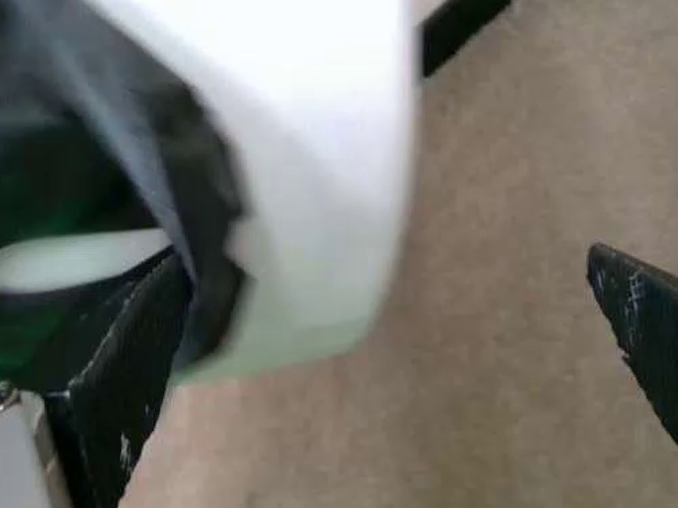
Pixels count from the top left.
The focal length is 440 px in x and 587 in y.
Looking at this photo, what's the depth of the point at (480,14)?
That's 0.497m.

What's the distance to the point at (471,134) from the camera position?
I'd say 0.477m.

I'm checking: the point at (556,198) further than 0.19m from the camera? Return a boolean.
true

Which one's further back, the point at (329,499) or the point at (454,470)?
The point at (329,499), it's more distant.

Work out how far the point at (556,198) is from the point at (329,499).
I'd say 0.309m.

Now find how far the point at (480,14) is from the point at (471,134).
0.112m or so.

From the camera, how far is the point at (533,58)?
About 0.452m from the camera.

